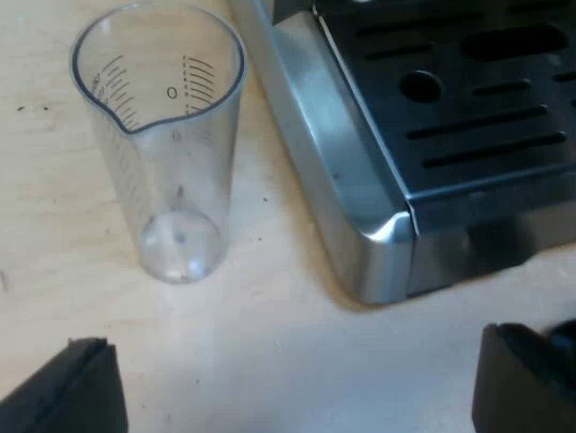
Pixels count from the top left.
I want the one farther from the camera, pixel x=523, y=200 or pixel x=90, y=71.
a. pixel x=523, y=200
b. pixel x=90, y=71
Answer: a.
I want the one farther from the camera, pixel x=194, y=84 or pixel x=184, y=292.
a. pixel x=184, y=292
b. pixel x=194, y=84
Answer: a.
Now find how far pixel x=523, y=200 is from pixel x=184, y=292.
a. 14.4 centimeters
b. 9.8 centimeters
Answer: a.
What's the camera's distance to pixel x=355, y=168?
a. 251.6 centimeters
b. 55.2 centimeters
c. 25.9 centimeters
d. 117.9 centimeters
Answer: c.
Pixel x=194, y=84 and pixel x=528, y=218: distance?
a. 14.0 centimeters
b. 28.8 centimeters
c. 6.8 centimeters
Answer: a.
